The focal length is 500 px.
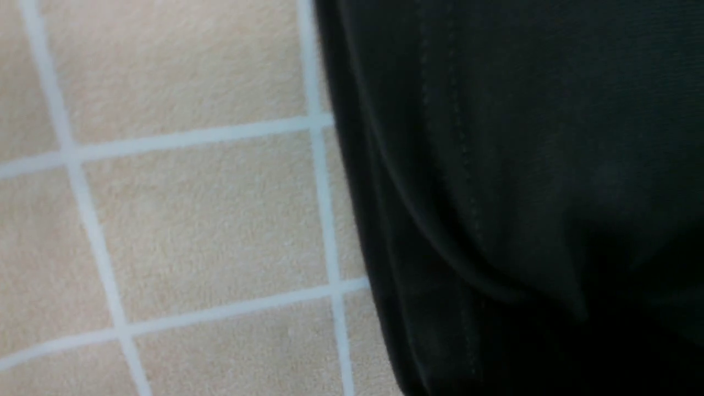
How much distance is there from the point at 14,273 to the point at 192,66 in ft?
0.18

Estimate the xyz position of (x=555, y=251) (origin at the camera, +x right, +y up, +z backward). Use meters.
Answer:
(0.045, -0.011, -0.111)

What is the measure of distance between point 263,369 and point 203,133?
2.26 inches

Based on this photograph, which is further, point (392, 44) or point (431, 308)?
point (431, 308)

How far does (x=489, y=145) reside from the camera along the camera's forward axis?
0.11 meters

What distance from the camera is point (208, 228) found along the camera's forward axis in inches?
4.06

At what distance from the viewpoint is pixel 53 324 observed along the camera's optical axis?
0.10m

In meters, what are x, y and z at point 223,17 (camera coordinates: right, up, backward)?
(-0.024, 0.033, -0.090)

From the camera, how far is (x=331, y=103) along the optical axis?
0.10 metres

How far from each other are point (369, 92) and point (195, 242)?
0.05 m

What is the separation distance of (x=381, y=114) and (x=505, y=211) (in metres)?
0.04

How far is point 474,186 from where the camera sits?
10.9 centimetres

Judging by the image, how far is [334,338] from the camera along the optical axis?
0.389 ft

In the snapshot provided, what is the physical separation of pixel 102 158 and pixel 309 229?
0.04 m

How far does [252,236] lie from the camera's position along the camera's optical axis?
106 mm

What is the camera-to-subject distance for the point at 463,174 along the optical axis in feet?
0.35

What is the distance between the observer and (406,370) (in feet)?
0.40

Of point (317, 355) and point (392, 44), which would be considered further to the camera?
point (317, 355)

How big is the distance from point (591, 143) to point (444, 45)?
0.04 meters

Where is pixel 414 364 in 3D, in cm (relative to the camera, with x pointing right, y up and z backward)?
(1.5, -3.9, -12.2)

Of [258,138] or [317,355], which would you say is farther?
[317,355]
